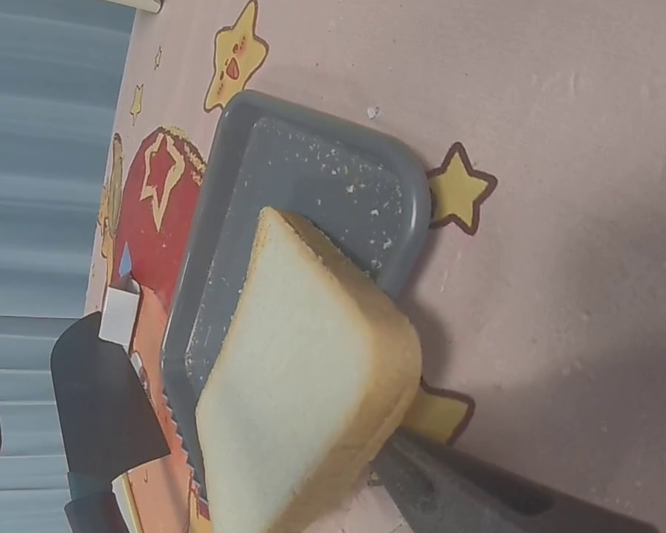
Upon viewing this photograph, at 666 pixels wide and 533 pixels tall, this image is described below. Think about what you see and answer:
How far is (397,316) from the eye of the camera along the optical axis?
76 mm

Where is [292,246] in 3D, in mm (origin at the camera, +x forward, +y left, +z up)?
(102, 10, 5)

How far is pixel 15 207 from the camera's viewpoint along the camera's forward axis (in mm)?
750

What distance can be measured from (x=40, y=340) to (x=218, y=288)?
1162mm

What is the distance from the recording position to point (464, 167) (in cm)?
8.9

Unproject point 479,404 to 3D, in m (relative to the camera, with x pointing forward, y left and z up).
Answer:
(0.085, -0.033, -0.029)

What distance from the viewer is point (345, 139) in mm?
106

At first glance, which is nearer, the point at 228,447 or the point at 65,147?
the point at 228,447

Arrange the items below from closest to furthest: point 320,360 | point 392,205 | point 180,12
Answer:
point 320,360
point 392,205
point 180,12

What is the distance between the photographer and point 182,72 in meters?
0.22

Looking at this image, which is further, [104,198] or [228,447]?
[104,198]

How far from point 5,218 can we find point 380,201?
1059mm

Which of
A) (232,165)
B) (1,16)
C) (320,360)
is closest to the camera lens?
(320,360)

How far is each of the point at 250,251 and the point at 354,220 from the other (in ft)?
0.17

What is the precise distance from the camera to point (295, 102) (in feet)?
0.44

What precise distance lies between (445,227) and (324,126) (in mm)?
45

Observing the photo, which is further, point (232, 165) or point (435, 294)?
point (232, 165)

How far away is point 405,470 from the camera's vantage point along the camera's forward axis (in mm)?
90

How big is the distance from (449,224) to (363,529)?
86mm

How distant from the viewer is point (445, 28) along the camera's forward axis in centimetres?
8.9

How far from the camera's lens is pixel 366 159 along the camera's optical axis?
0.10 m

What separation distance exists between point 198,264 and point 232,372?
0.219 feet

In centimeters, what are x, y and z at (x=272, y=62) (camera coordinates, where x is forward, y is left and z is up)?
(14.4, 2.0, 8.2)
